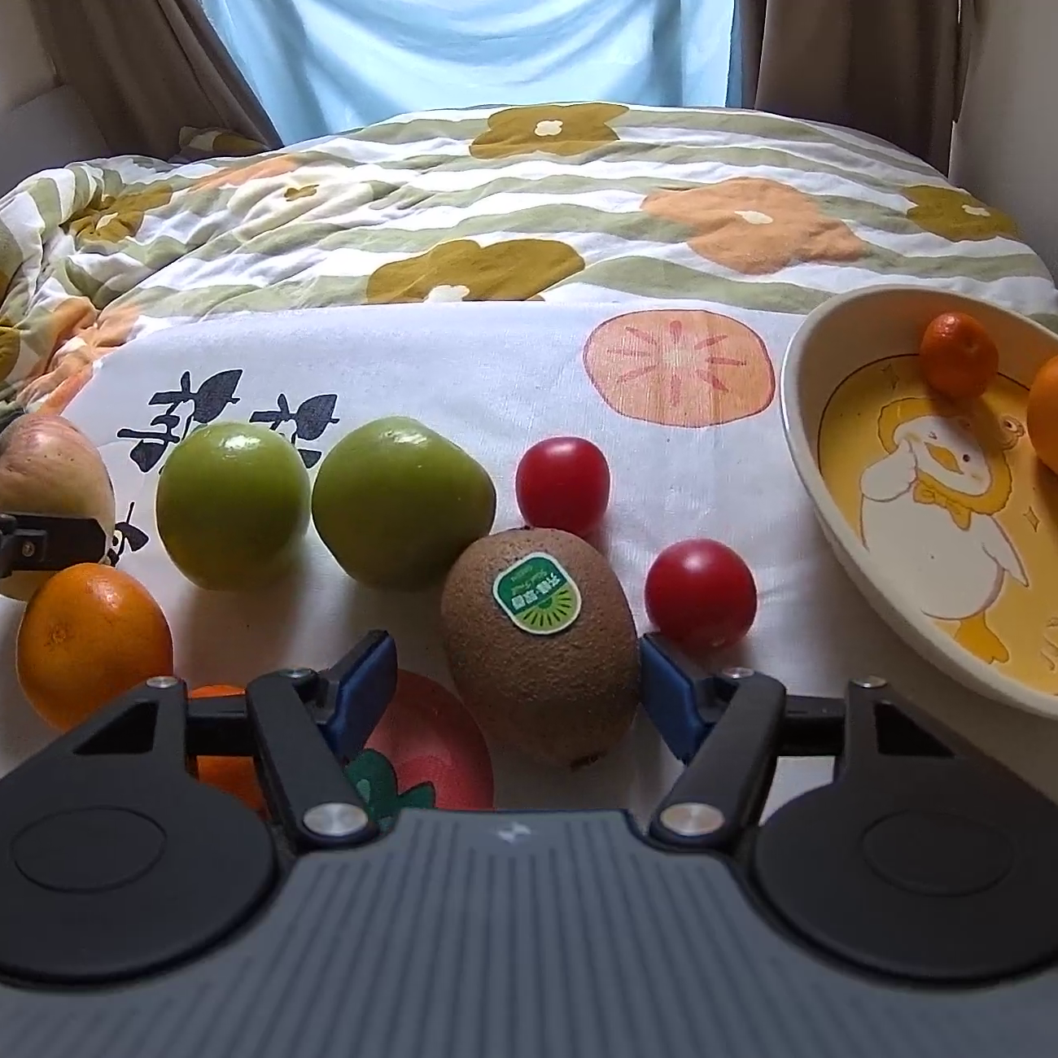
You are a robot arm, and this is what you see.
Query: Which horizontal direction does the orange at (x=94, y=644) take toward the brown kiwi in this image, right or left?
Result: right
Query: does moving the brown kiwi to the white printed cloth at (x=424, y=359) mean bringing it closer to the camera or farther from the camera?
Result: farther
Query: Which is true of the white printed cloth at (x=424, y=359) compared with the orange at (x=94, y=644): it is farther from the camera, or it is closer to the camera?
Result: farther
